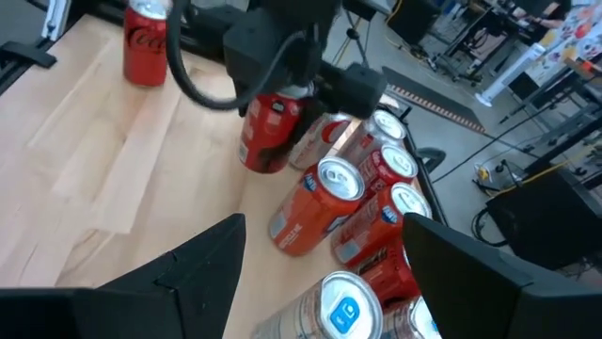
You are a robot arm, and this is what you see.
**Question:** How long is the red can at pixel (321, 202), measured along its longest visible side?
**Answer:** 5.1 in.

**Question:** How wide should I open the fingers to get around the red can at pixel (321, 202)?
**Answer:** 2.3 in.

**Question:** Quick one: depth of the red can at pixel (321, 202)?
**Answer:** 11.6 in.

